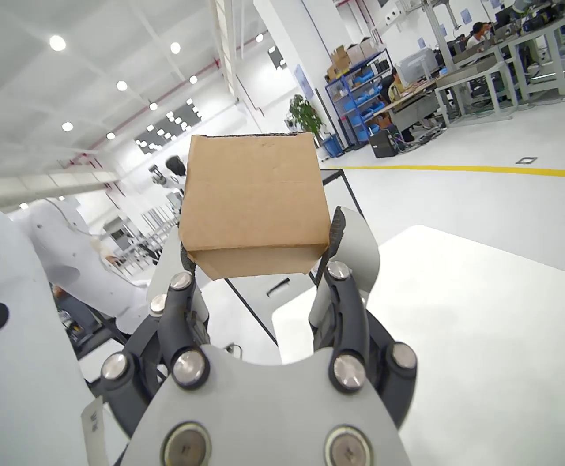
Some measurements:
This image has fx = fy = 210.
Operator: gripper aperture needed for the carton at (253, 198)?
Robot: 3.1 in.
